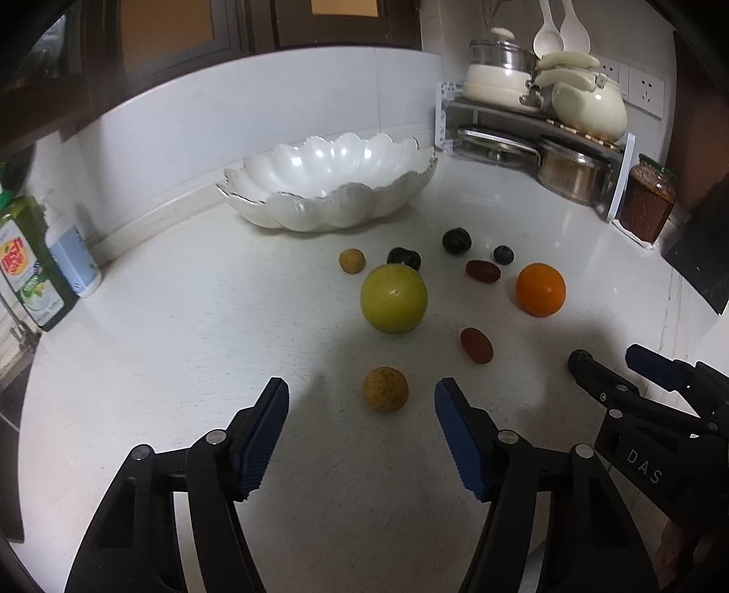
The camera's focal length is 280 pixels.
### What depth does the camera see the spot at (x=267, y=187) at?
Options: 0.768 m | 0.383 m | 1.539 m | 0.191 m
0.383 m

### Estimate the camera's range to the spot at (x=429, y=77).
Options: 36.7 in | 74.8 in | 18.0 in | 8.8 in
18.0 in

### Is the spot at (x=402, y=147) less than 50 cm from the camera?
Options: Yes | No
Yes

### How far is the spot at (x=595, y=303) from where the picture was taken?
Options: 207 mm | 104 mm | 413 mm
207 mm

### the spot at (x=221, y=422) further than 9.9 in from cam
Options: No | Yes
No

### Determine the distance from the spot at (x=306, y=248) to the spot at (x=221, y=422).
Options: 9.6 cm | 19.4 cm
19.4 cm

